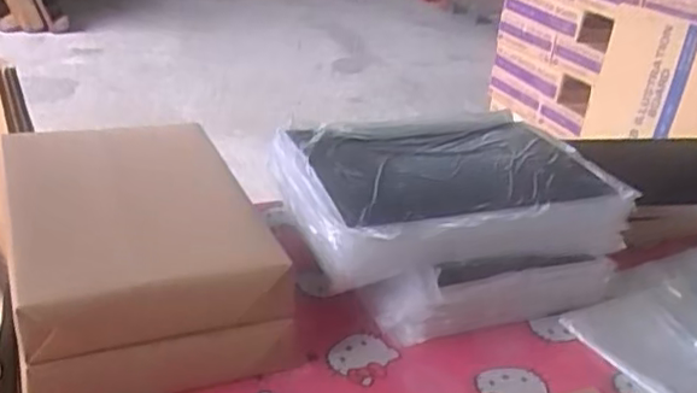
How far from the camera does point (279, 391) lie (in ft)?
2.530

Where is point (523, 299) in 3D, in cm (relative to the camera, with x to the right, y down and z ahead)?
(21.7, 12.8, 91.7)

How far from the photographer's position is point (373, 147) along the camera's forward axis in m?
1.069

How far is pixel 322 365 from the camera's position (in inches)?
32.21

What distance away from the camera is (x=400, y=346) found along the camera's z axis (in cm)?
86.4

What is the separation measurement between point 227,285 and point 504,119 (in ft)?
2.202

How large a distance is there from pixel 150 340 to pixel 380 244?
0.268 m

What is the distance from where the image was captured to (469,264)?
3.025ft

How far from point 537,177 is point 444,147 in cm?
13.8

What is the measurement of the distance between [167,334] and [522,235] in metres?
0.456

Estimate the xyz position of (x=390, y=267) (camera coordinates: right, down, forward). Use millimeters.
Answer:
(49, 82, 865)

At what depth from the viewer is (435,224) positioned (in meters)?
0.884

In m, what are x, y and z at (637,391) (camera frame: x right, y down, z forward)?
(0.327, 0.220, 0.838)

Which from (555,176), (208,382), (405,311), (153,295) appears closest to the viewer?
(153,295)

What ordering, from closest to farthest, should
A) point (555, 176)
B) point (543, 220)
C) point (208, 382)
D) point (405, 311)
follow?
point (208, 382) → point (405, 311) → point (543, 220) → point (555, 176)

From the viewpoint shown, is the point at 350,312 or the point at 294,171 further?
the point at 294,171

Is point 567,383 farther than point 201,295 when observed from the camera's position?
Yes

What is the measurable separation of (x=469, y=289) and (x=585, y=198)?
0.226 m

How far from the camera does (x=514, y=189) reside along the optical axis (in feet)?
3.333

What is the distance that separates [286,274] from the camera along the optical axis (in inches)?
30.62

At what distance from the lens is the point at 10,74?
146.7 centimetres

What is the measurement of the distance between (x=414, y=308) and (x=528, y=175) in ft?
1.046
